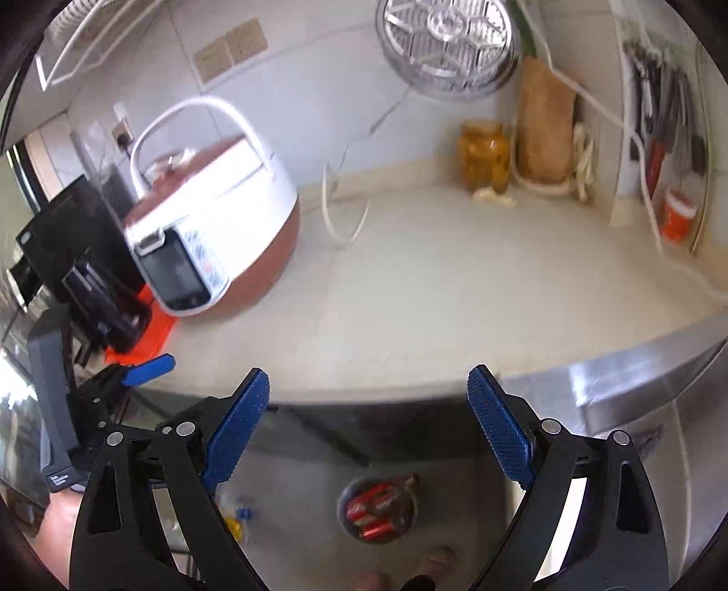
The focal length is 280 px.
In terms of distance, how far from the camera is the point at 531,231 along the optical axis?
0.385 metres

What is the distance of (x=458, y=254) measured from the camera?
0.393 m

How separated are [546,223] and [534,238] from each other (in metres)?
0.053

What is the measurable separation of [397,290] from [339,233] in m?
0.181

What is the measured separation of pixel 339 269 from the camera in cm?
43.6

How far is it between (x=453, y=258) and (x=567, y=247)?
7.53 inches

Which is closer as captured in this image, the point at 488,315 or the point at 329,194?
the point at 488,315

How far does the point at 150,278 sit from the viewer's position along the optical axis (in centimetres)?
34.8

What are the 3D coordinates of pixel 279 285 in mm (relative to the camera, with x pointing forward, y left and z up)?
(456, 141, 16)

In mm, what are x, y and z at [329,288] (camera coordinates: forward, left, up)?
(416, 51, 10)

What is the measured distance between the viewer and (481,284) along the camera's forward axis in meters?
0.349

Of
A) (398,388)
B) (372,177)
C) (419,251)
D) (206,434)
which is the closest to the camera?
(206,434)

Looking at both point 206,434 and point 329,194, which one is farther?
point 329,194

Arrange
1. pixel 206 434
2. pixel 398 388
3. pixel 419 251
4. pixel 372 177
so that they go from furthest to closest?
1. pixel 372 177
2. pixel 419 251
3. pixel 398 388
4. pixel 206 434

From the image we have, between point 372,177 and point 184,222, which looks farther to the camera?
point 372,177

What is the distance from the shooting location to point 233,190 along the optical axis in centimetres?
33.2

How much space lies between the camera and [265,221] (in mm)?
383

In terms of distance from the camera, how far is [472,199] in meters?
0.474

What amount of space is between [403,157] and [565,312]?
466 mm

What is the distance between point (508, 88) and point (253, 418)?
0.676 m

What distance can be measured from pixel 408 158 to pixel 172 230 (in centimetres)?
49.5

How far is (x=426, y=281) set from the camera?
14.84 inches

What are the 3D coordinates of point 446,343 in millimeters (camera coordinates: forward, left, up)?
(310, -95, -55)
